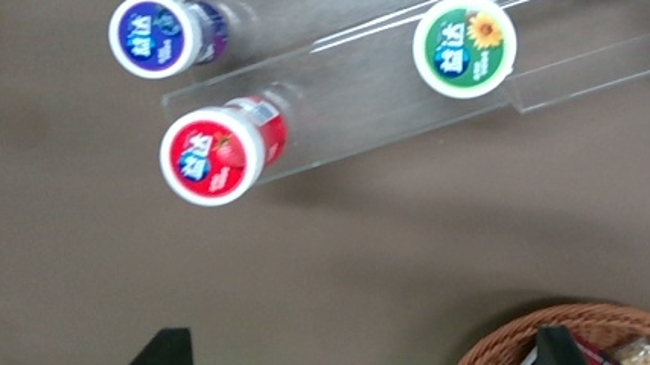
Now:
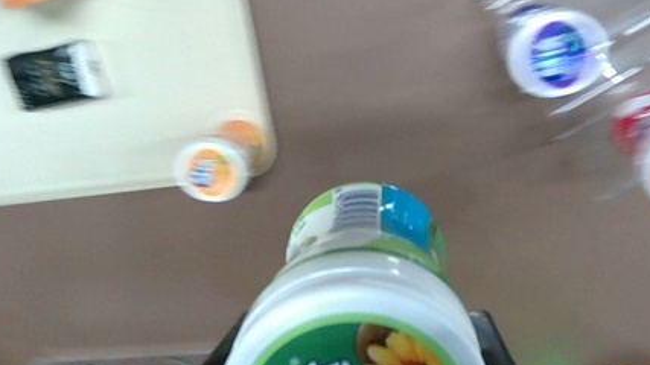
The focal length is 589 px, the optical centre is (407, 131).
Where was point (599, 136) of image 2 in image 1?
[298, 161]
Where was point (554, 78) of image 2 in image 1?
[145, 59]
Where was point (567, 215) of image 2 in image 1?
[257, 235]
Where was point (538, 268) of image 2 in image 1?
[221, 284]
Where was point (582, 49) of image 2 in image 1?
[174, 36]
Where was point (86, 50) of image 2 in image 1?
out of view
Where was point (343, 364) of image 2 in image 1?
out of view
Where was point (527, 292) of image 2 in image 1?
[207, 307]
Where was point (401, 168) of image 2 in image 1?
[100, 148]
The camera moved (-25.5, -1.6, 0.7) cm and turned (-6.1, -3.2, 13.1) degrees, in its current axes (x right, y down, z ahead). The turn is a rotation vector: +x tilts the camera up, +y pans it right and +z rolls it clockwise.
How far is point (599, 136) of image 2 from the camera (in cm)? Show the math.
In image 1: (298, 161)
Lens distortion: small
Corrected for the turn = (298, 161) rotated by (6.1, 3.2, -13.1) degrees = (334, 119)
Parallax in x = 334 - 599 = -265 px
Pixels from centre = 334 - 407 = -73 px
Depth = (focal length · move right - pixels from centre · move ahead) / parallax = (589 · (-25.5) - (-73) · 0.7) / (-265) = (-15019.5 - (-51.1)) / (-265) = -14968.4 / (-265) = 56.5 cm
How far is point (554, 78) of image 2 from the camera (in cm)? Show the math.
In image 1: (145, 59)
Lens distortion: small
Corrected for the turn = (145, 59) rotated by (6.1, 3.2, -13.1) degrees = (164, 55)
Parallax in x = 164 - 554 = -390 px
Pixels from centre = 164 - 407 = -243 px
Depth = (focal length · move right - pixels from centre · move ahead) / parallax = (589 · (-25.5) - (-243) · 0.7) / (-390) = (-15019.5 - (-170.1)) / (-390) = -14849.4 / (-390) = 38.1 cm
